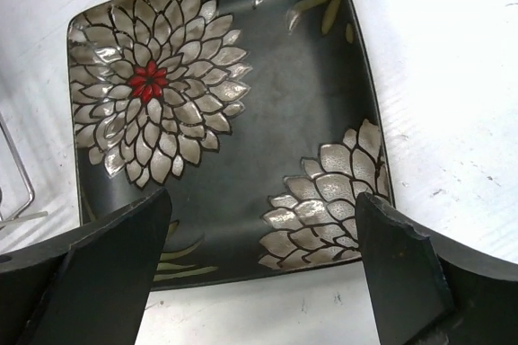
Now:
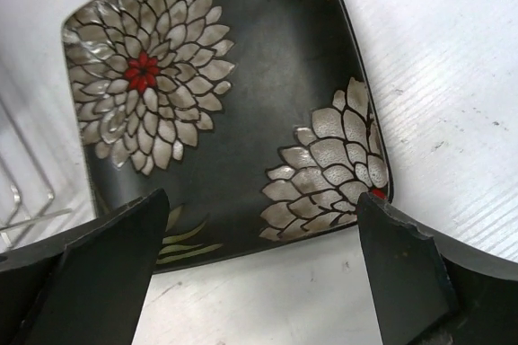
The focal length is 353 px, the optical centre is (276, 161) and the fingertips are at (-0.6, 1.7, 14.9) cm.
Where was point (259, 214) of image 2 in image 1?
[258, 240]
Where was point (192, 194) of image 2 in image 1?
[188, 212]
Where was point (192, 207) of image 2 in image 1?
[187, 225]
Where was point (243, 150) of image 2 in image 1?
[247, 174]
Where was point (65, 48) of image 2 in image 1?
[69, 45]
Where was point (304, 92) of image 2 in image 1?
[315, 126]
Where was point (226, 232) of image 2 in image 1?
[222, 255]
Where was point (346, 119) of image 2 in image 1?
[355, 158]
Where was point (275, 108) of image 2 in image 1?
[284, 137]
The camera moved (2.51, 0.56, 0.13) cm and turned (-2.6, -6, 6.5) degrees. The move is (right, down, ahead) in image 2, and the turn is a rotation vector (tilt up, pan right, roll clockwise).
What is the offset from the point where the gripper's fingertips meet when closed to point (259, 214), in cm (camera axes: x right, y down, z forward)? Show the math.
In image 1: (258, 240)
Lens distortion: small
Without the rotation = (258, 240) rotated by (2.6, 6, -6.5) degrees = (303, 223)
Shift in x = 303 − 259 = 44 px
Pixels from centre = 303 − 276 = 27 px
Depth = (focal length × move right − pixels from centre × move ahead) ÷ shift = (353 × 2.51 − 27 × 0.13) ÷ 44 = (886.03 − 3.51) ÷ 44 = 882.52 ÷ 44 = 20.1 cm
Right of the camera = (x − centre x) × depth ÷ focal length = (259 − 276) × 20.1 ÷ 353 = -1.0 cm
Down from the camera = (y − centre y) × depth ÷ focal length = (214 − 161) × 20.1 ÷ 353 = 3.0 cm
From the fingertips = (right, down, depth) − fingertips = (-1.0, 3.0, 20.1) − (-0.6, 1.7, 14.9) = (-0.4, 1.3, 5.2) cm
Would the fingertips close on that exact spot? no
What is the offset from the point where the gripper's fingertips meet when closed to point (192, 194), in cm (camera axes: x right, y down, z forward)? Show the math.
In image 1: (188, 212)
Lens distortion: small
Without the rotation = (188, 212) rotated by (2.6, 6, -6.5) degrees = (232, 202)
Shift in x = 232 − 192 = 40 px
Pixels from centre = 232 − 276 = -44 px
Depth = (focal length × move right − pixels from centre × move ahead) ÷ shift = (353 × 2.51 − (-44) × 0.13) ÷ 40 = (886.03 − (-5.72)) ÷ 40 = 891.75 ÷ 40 = 22.3 cm
Right of the camera = (x − centre x) × depth ÷ focal length = (192 − 276) × 22.3 ÷ 353 = -5.3 cm
Down from the camera = (y − centre y) × depth ÷ focal length = (194 − 161) × 22.3 ÷ 353 = 2.1 cm
From the fingertips = (right, down, depth) − fingertips = (-5.3, 2.1, 22.3) − (-0.6, 1.7, 14.9) = (-4.7, 0.4, 7.4) cm
Would the fingertips close on that exact spot? no
